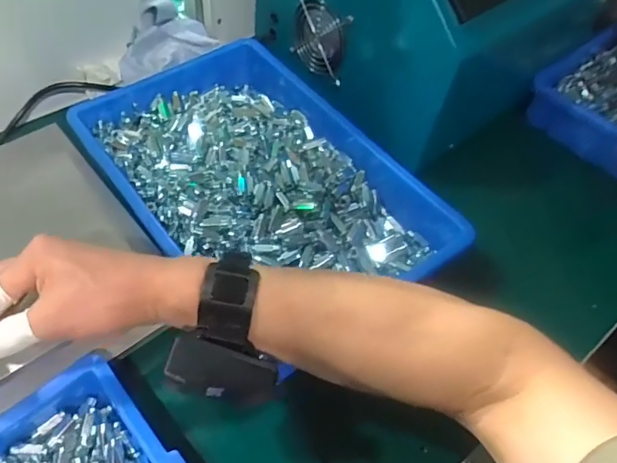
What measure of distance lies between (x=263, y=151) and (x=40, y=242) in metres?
0.28

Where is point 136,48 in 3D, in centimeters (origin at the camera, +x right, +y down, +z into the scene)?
(-20.7, -21.9, 58.1)

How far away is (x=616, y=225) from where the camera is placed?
609 mm

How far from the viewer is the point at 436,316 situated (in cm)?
30.9

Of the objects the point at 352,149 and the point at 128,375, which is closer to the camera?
the point at 128,375

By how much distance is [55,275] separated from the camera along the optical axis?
12.03 inches

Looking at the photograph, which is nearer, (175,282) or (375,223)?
(175,282)

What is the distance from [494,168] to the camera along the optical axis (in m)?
0.75

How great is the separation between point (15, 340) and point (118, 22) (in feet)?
1.52

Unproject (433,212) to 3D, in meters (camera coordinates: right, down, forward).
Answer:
(0.117, -0.018, 0.484)

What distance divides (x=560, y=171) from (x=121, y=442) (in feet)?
1.92

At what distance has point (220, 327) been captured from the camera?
0.32 metres

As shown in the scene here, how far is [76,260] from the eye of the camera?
311 millimetres

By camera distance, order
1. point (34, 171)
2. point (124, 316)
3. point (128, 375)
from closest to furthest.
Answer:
point (124, 316), point (128, 375), point (34, 171)

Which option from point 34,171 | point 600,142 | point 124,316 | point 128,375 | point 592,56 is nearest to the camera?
point 124,316

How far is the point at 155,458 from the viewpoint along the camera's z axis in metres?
0.34

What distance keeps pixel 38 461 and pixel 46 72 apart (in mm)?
445

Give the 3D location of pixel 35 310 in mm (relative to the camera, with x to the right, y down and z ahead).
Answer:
(-172, 50, 299)

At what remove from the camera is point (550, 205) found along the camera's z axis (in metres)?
0.69

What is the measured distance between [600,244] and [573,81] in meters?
0.21

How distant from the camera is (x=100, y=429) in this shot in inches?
14.59

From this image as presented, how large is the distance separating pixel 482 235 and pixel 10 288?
689 millimetres
